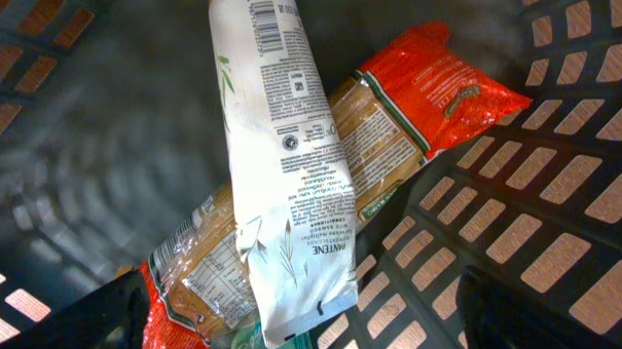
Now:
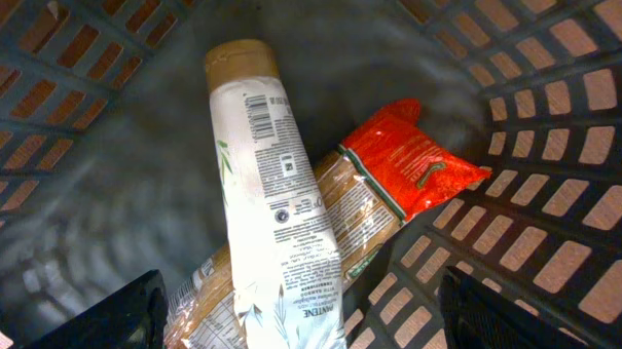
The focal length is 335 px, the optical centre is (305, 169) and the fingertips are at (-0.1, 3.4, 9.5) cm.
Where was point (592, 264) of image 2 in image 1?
out of view
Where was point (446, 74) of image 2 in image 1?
out of view
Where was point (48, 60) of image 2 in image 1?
out of view
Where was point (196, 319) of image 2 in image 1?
[196, 258]
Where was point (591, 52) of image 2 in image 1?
out of view
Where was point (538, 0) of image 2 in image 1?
out of view
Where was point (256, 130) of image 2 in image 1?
[262, 42]
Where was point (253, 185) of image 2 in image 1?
[258, 106]
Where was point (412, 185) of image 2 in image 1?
[439, 112]
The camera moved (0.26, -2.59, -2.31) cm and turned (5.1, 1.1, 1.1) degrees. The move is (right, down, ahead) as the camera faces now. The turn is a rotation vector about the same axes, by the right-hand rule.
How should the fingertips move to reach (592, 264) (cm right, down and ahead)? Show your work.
In image 1: out of view, so can't triangulate
Depth by eye ≈ 14.2 cm
Right of the camera ≈ 12.4 cm
Down from the camera ≈ 4.1 cm
Offset = (right, down, depth) - fingertips = (12.4, 4.1, 14.2) - (-0.1, 3.4, 9.5) = (12.5, 0.7, 4.7) cm
Would the fingertips close on that exact spot? no
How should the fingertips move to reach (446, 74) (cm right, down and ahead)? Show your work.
In image 1: out of view, so can't triangulate
Depth by eye ≈ 25.1 cm
Right of the camera ≈ 10.7 cm
Down from the camera ≈ -7.2 cm
Offset = (right, down, depth) - fingertips = (10.7, -7.2, 25.1) - (-0.1, 3.4, 9.5) = (10.8, -10.6, 15.6) cm
Would the fingertips close on that exact spot? no
